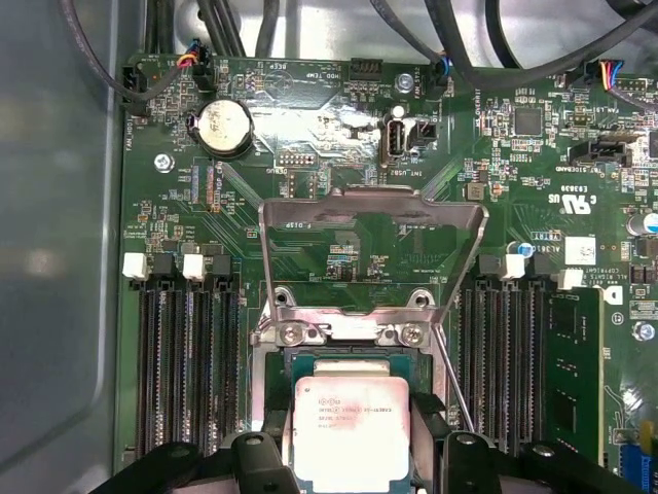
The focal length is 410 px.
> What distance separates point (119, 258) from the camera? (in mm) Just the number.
158
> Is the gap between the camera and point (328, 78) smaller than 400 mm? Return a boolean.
true
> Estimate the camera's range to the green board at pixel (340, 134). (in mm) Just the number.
164
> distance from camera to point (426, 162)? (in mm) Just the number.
165
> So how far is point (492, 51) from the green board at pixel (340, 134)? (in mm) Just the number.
82
